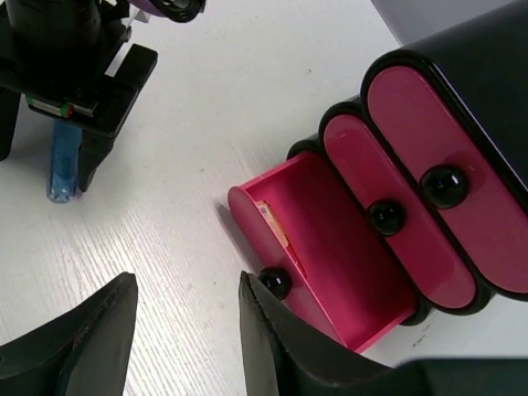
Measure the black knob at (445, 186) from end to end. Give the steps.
Actual size ~ 2.9 cm
Edges: (429, 170), (461, 202)
Size in pixels = sqrt((461 - 429)**2 + (202 - 170)**2) = 45 px
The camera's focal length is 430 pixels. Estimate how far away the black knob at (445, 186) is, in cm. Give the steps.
Distance = focal length * actual size / size in pixels = 430 * 2.9 / 45 = 27.7 cm
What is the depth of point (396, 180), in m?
0.329
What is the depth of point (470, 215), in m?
0.293
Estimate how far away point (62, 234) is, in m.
0.348
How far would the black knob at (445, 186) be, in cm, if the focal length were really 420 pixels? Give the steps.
Distance = focal length * actual size / size in pixels = 420 * 2.9 / 45 = 27.1 cm
